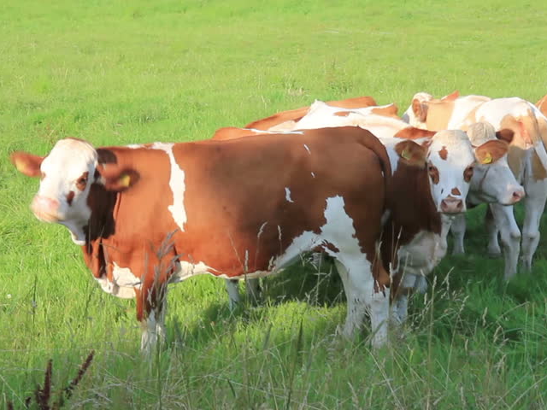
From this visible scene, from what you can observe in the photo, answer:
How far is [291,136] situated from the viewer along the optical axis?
10054 mm

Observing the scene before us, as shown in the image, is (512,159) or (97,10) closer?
(512,159)

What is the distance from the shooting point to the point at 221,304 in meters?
11.7

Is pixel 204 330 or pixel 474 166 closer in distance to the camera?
pixel 204 330

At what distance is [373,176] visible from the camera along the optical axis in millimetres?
9938

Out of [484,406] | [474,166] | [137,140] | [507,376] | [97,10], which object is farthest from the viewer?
[97,10]

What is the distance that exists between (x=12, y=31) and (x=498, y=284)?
136 feet

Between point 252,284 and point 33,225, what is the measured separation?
2.81 meters

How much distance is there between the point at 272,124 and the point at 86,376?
947 centimetres

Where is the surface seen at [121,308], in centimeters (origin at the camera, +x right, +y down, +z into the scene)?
(-98, 67, 1008)

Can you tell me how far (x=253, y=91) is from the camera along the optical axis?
29554 mm

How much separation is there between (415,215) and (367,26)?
5022 cm

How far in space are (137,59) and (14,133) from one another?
17.1 meters

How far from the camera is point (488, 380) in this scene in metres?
5.73

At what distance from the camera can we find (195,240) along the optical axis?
916 cm

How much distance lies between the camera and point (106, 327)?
27.0ft

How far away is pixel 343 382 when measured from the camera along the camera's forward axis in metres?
7.01

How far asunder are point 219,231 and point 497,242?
7422mm

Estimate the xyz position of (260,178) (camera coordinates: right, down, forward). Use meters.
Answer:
(-0.08, -0.16, 9.46)

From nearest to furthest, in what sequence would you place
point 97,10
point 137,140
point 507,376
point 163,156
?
point 507,376 → point 163,156 → point 137,140 → point 97,10

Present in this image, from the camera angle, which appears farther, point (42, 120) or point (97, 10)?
point (97, 10)

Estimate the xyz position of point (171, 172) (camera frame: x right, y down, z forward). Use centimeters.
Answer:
(-61, -20, 936)

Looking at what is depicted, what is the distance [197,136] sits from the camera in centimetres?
2164
